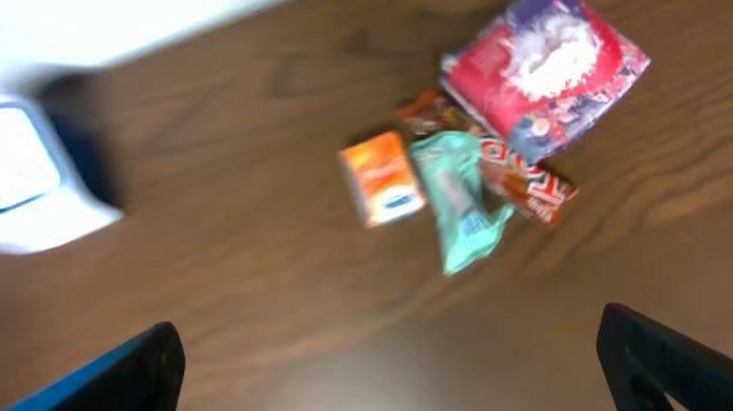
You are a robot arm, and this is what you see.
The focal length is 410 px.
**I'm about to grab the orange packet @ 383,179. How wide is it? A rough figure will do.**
6 centimeters

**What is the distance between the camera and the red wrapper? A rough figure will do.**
36 centimeters

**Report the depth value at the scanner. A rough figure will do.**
33 centimeters

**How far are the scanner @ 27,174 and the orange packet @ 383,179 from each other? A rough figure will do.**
29 centimeters

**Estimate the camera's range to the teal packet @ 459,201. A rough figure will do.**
35 centimeters

